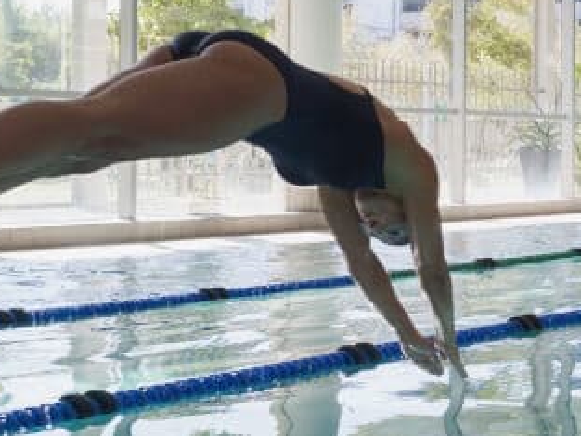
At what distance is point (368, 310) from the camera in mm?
6015

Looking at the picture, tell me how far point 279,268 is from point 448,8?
1073 cm

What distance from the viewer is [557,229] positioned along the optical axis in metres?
11.4

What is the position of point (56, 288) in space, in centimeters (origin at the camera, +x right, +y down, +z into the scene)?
(-121, 36, 666)

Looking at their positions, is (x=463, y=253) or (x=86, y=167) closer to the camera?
(x=86, y=167)

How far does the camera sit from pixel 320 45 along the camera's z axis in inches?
422

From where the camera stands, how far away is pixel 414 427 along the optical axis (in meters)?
3.55

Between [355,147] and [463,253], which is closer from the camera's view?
[355,147]

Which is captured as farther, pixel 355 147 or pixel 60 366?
pixel 60 366

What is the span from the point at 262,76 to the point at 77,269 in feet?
16.2

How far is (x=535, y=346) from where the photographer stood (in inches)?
197

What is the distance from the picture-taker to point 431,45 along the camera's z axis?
638 inches

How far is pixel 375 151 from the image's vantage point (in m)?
3.08

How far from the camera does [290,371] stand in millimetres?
4260

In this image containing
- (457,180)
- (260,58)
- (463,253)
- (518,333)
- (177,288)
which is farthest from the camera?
(457,180)

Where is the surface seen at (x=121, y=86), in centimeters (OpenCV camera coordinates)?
(-36, -28, 272)

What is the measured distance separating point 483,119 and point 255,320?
349 inches

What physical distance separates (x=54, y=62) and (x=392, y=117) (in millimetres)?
6837

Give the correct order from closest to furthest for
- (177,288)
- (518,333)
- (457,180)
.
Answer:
(518,333), (177,288), (457,180)

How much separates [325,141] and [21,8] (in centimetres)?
684

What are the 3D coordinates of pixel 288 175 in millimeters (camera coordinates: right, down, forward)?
(-5, -113, 3361)

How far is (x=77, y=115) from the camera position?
2569 mm

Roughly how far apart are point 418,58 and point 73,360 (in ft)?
34.9
